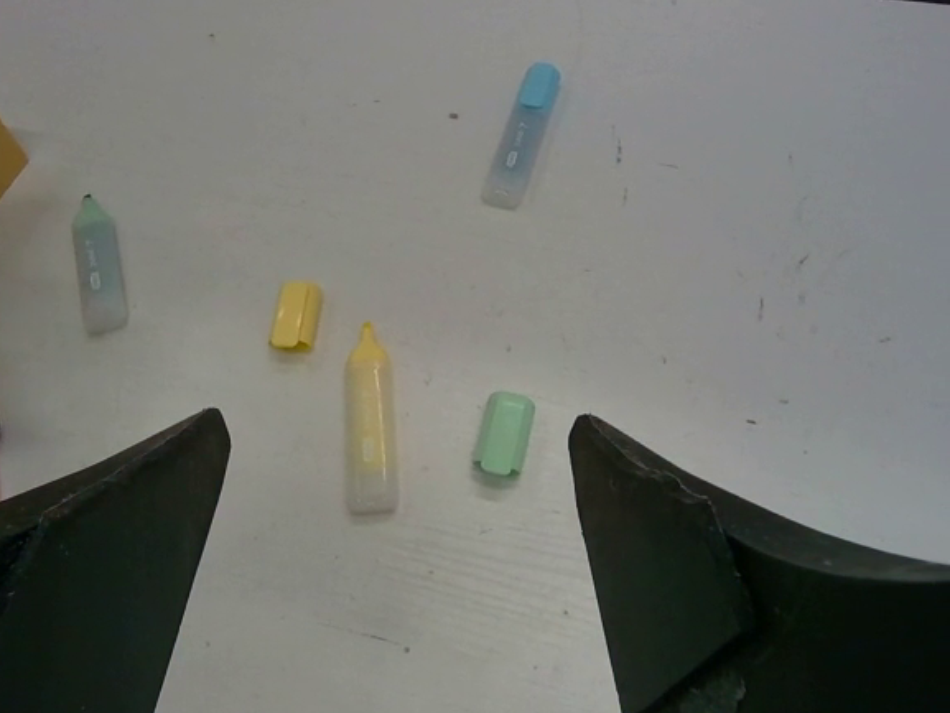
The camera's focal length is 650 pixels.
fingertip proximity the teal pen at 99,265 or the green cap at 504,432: The green cap.
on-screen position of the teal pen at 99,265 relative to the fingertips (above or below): Above.
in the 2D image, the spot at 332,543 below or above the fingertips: Below.
